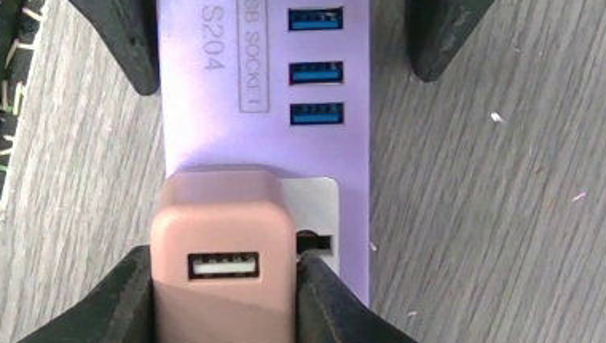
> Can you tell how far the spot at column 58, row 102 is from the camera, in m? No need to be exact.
Around 0.19 meters
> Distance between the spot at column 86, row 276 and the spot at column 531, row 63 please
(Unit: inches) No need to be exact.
Around 5 inches
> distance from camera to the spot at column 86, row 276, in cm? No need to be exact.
Around 20 centimeters
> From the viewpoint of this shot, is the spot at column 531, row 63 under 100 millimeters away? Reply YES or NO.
NO
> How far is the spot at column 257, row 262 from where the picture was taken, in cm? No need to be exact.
Around 12 centimeters
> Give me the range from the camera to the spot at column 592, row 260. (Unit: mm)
Around 205 millimeters
